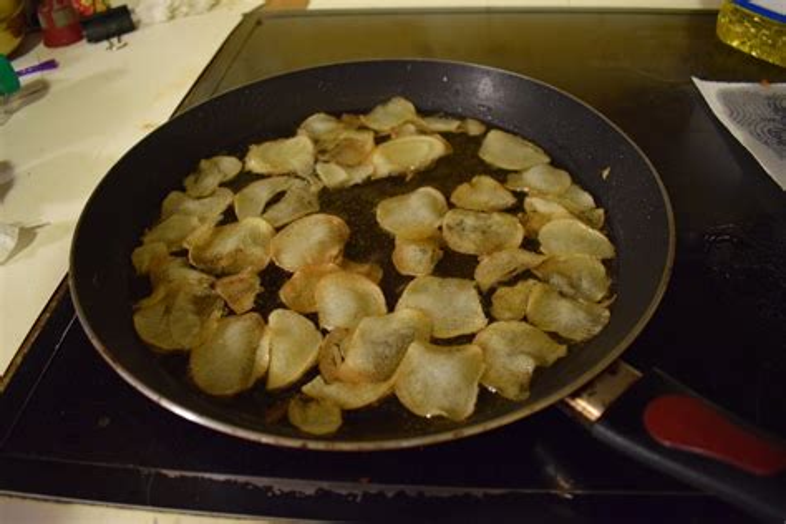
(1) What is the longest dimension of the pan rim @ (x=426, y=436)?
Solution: 23.1 centimetres.
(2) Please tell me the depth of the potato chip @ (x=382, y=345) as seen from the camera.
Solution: 45.2 centimetres.
